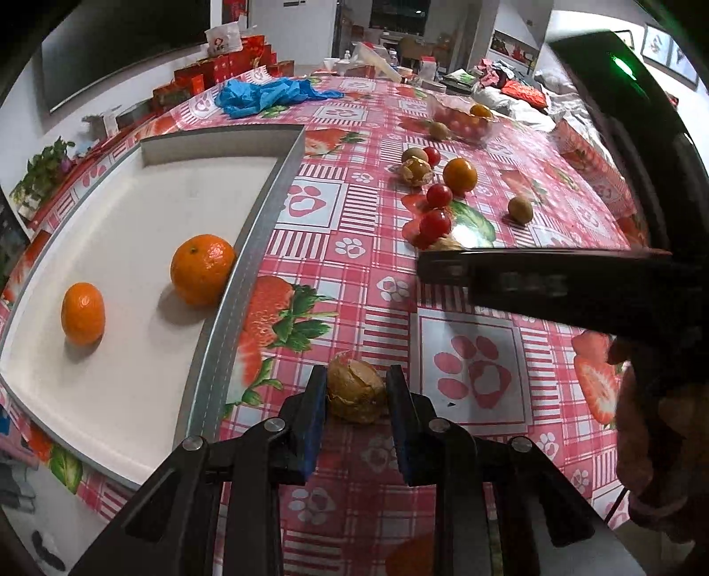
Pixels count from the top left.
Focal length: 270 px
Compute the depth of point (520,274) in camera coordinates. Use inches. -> 2.4 in.
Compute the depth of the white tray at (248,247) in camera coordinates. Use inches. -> 5.1 in.
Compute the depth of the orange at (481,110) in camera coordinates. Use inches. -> 12.6 in.
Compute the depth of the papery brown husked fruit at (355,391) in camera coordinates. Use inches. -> 4.2 in.
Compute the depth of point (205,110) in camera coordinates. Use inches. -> 12.5 in.
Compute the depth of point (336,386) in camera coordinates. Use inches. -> 4.3 in.
